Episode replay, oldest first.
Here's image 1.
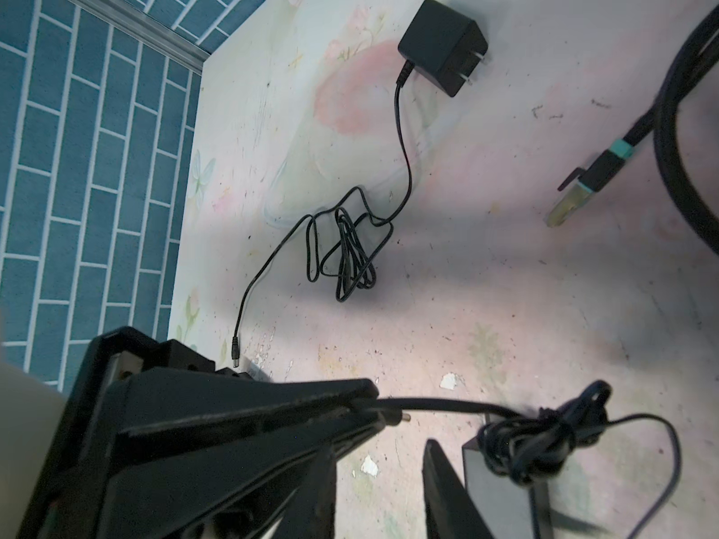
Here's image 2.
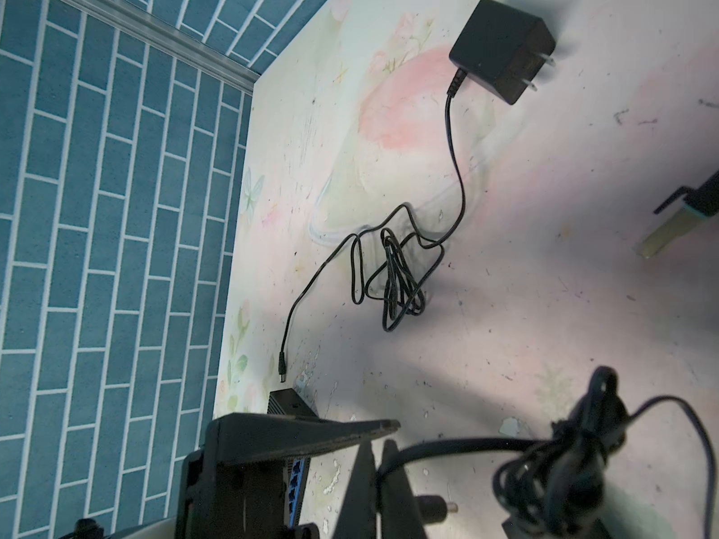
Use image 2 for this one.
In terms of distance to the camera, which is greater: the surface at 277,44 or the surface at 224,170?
The surface at 224,170.

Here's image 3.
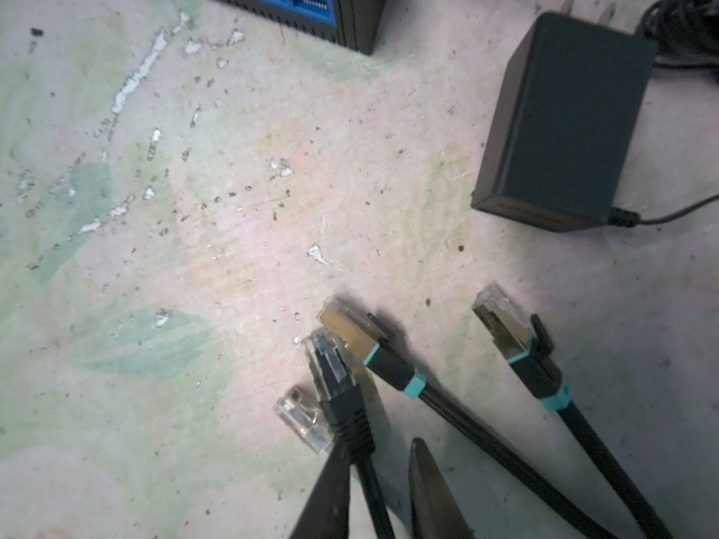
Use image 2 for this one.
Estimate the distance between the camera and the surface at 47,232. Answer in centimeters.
50.7 cm.

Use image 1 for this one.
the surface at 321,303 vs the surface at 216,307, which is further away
The surface at 216,307.

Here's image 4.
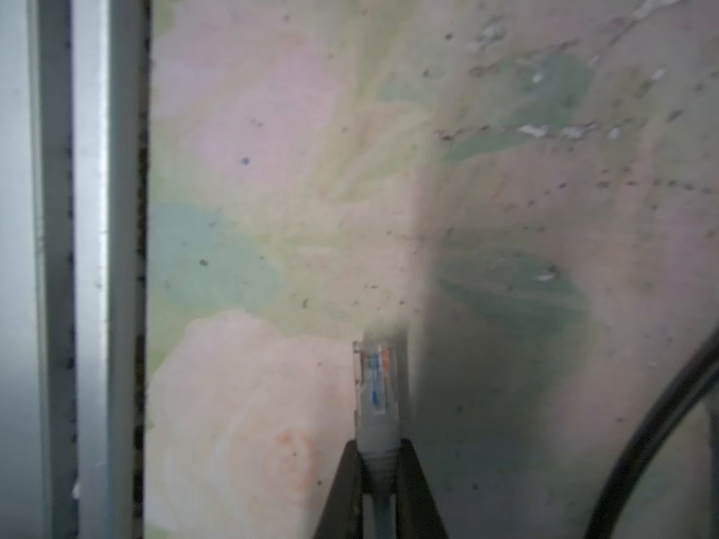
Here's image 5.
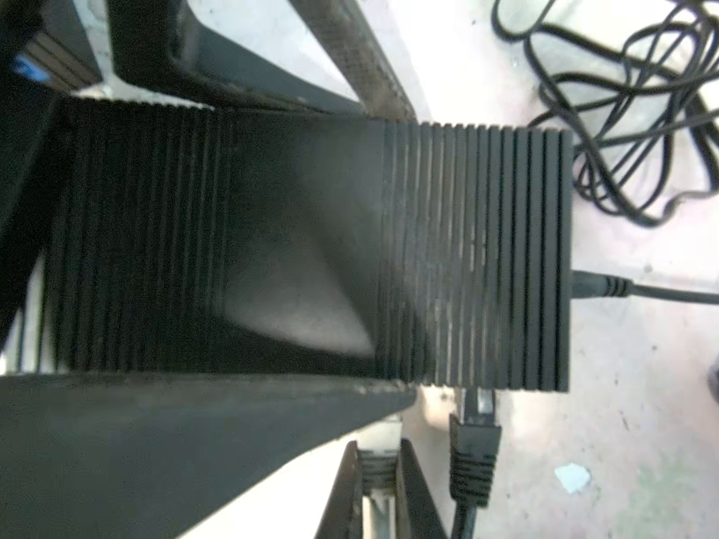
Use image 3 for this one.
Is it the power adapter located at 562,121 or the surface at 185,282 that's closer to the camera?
The power adapter located at 562,121.

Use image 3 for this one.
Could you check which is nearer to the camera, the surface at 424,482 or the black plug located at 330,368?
The surface at 424,482.

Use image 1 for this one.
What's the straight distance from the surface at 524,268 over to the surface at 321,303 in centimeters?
17.9 cm.

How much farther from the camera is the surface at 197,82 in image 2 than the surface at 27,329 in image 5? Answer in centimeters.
54.8 cm.

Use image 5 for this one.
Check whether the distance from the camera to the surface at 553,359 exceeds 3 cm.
Yes.

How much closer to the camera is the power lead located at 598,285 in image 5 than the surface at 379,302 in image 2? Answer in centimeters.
17.2 cm.

